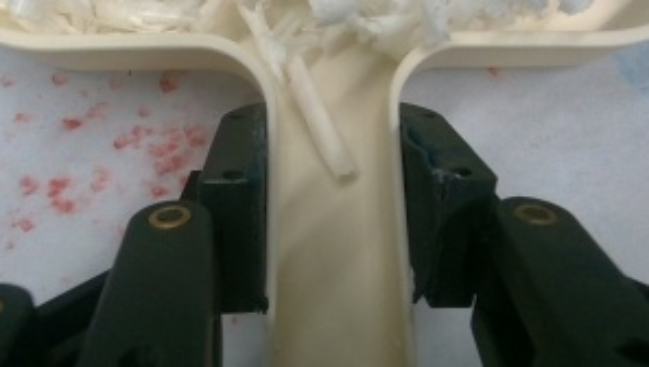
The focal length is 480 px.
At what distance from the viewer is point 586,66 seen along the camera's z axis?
11.7 centimetres

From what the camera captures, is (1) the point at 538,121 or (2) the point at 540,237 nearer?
(2) the point at 540,237

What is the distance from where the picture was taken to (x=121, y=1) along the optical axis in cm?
9.2

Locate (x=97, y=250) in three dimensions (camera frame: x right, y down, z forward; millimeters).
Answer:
(-52, 15, 107)

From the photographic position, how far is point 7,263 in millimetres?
106

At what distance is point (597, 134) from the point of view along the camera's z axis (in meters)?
0.115

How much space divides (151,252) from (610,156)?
106 millimetres

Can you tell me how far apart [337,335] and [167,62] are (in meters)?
0.064

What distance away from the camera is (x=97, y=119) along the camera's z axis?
11.0cm

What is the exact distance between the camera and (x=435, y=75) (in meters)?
0.110

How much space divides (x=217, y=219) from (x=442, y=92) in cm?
6.4

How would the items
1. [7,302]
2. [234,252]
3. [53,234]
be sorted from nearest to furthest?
1. [7,302]
2. [234,252]
3. [53,234]

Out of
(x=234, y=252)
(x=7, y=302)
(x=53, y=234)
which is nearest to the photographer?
(x=7, y=302)

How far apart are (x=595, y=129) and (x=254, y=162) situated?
0.086 m

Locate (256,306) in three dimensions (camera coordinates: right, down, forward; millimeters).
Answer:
(-11, 20, 78)

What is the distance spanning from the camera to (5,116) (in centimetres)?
10.9

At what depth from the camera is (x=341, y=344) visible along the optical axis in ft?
0.312

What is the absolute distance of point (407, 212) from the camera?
0.087 metres

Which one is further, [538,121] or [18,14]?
[538,121]

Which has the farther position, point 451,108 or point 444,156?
point 451,108

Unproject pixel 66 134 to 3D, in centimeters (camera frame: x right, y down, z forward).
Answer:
(-6.1, -1.2, 10.9)

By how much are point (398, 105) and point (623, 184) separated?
63 mm

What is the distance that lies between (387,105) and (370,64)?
0.037ft
